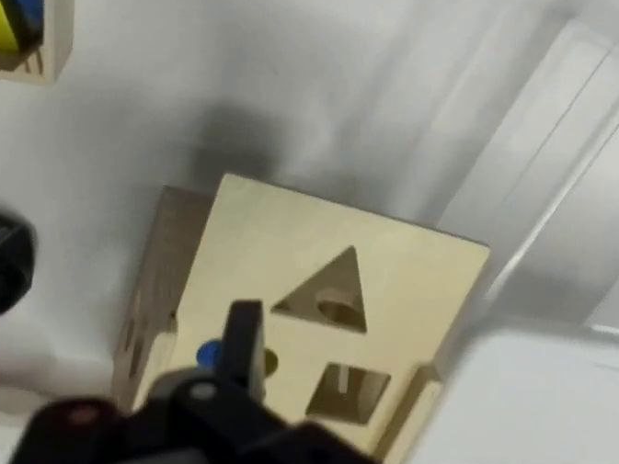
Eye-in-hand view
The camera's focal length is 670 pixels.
Query: Is the gap between the camera and point <595, 196> smaller than 60 centimetres? Reply YES or NO.
Result: YES
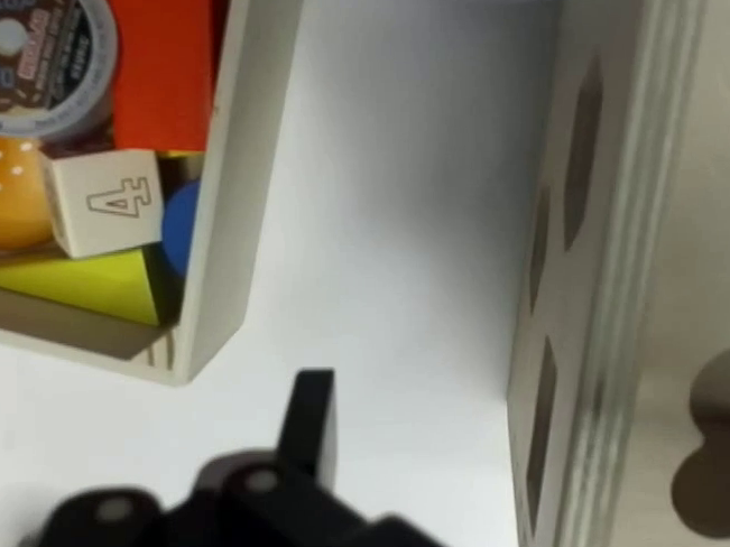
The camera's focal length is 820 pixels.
Query: Is the gap between the camera and point <137, 296> smaller than 60 centimetres? Reply YES or NO.
Result: YES
